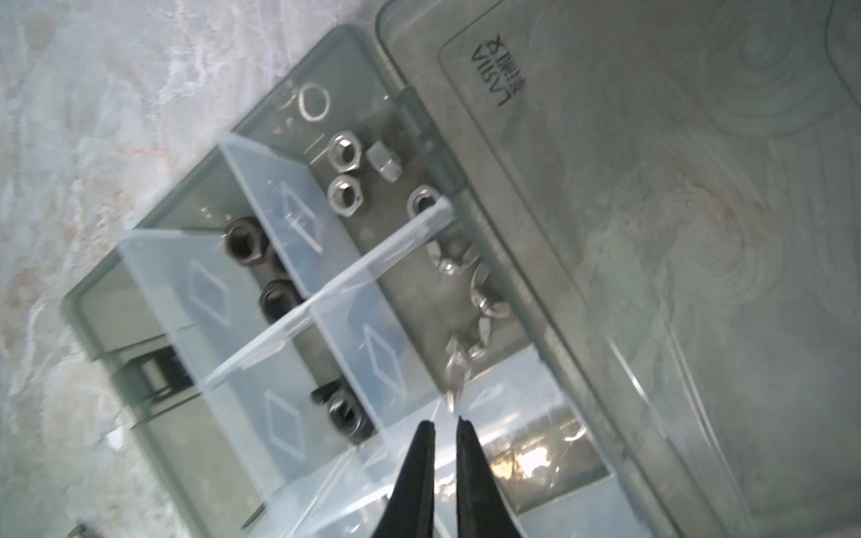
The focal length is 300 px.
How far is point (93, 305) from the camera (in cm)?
16.1
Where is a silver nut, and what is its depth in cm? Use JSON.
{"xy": [345, 189], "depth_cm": 16.4}
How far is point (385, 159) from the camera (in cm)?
15.5
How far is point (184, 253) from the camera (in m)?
0.152
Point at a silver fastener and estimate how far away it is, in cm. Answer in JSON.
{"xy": [345, 146], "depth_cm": 16.0}
